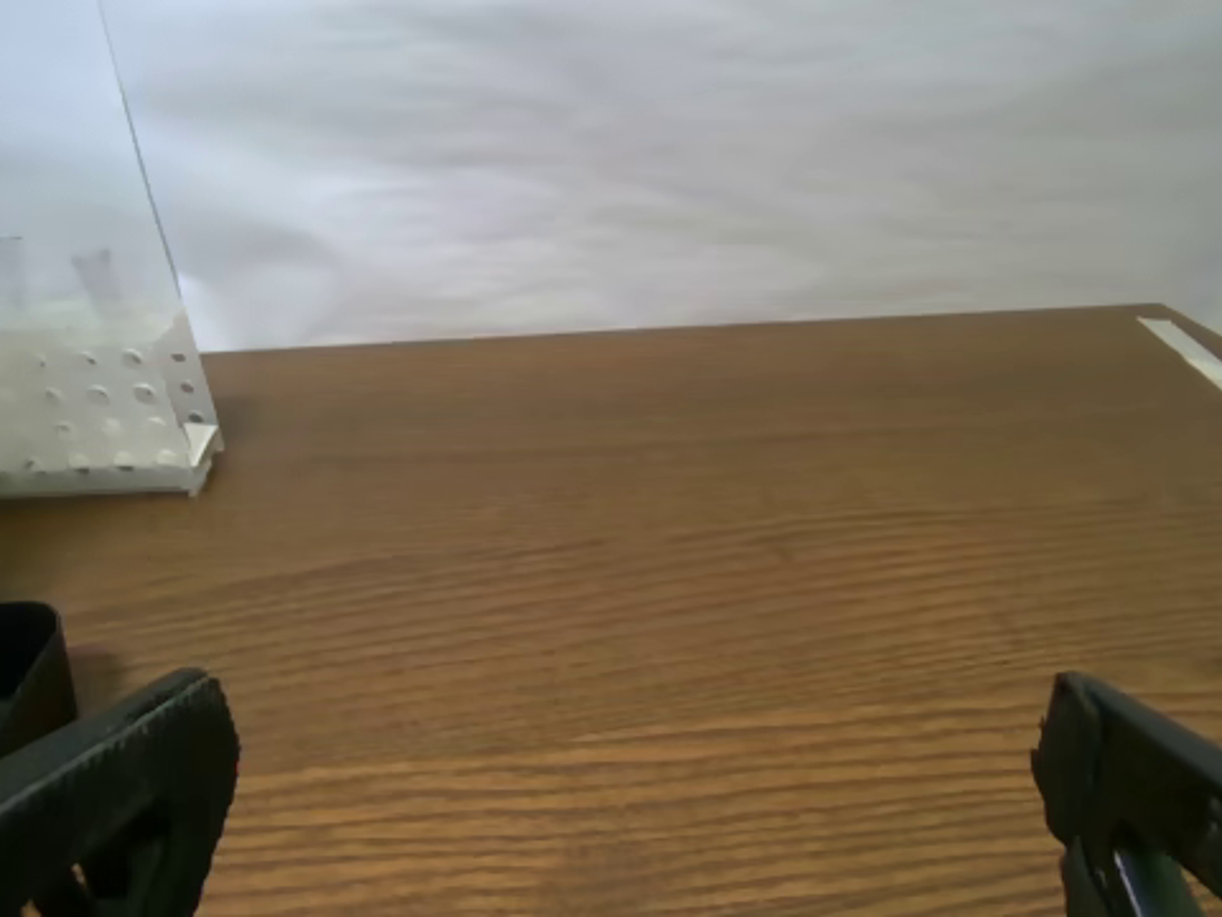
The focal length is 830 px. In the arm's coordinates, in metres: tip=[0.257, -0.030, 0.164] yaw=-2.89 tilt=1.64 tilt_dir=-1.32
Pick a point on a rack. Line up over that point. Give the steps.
Rack: pixel (16, 413)
Where the gripper would land: below the image
Gap right in the image ~ -0.329 m
Gap up in the image ~ 0.278 m
Image right, in the arm's axes = (cos(yaw), sin(yaw)) = (cos(-2.89), sin(-2.89)) = (-0.969, -0.249)
Image up, in the arm's axes = (-sin(yaw), cos(yaw)) = (0.249, -0.969)
Move = gap right * image right + gap up * image up = -0.329 * (-0.969, -0.249) + 0.278 * (0.249, -0.969) = (0.388, -0.187) m
Goal = tip + move = (0.257, -0.030) + (0.388, -0.187) = (0.645, -0.217) m
Distance to move = sqrt(0.388**2 + (-0.187)**2) = 0.431 m
Lined up to begin with (within 0.02 m)? 0.431 >= 0.02, so no
